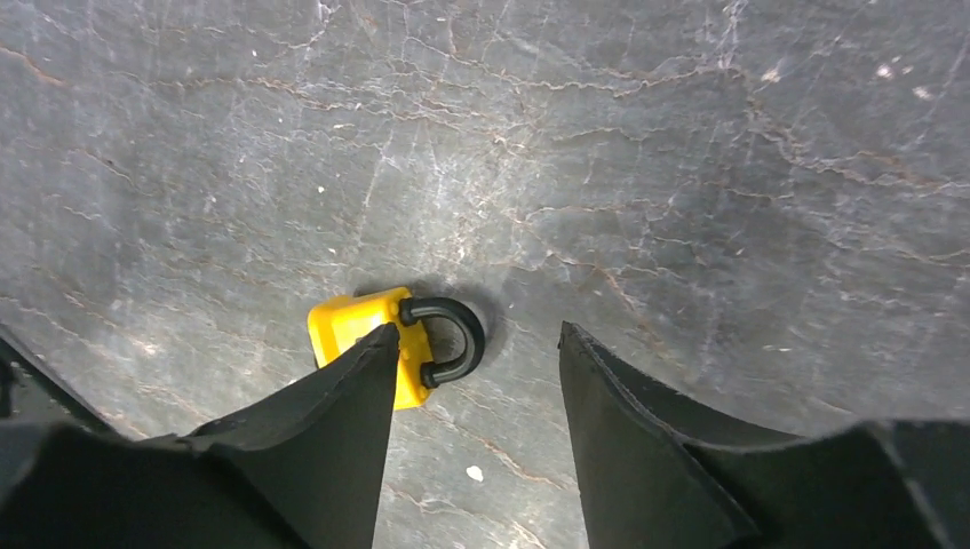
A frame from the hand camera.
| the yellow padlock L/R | left |
